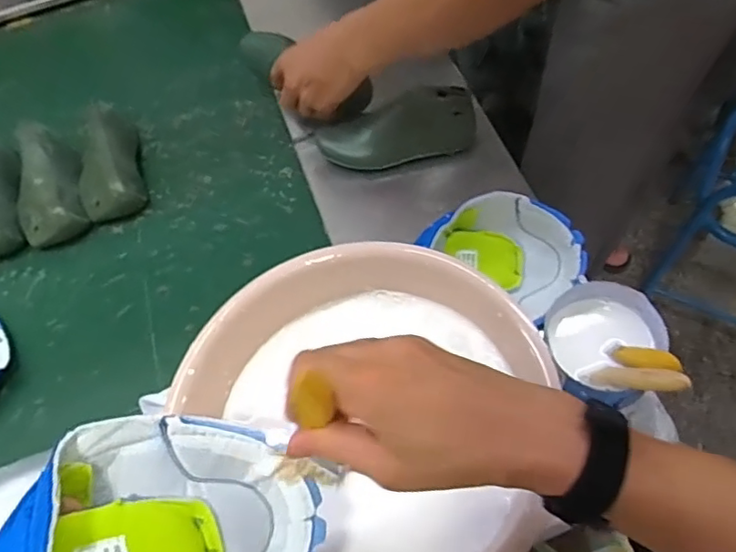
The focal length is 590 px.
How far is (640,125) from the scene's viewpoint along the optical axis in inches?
27.82

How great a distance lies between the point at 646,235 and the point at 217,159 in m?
1.154

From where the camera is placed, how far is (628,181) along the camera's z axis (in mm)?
791

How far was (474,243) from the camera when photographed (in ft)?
1.992

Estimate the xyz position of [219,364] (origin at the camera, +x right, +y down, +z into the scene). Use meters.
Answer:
(-0.125, 0.077, 0.518)

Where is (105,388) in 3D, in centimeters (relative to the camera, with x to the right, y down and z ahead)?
(-29.5, 12.9, 69.8)

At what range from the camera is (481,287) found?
492 mm

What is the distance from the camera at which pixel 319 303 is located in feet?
1.828

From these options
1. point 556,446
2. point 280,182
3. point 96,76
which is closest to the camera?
point 556,446

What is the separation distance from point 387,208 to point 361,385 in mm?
563

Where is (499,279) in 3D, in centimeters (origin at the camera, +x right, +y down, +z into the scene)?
(14.1, 0.3, 61.3)

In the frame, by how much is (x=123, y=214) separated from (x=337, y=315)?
382mm

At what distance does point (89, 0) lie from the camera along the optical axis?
1072 mm

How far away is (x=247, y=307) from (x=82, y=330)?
1.043 feet

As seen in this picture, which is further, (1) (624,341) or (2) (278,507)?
(1) (624,341)

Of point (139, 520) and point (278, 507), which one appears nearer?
point (139, 520)

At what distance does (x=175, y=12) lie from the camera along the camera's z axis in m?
1.016

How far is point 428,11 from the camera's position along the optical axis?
0.510 metres

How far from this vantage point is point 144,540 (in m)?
0.326

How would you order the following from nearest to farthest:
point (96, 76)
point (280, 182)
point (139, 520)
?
point (139, 520) → point (280, 182) → point (96, 76)

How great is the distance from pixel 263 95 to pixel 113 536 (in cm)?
68.9

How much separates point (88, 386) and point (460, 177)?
0.512m

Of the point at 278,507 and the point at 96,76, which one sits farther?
the point at 96,76
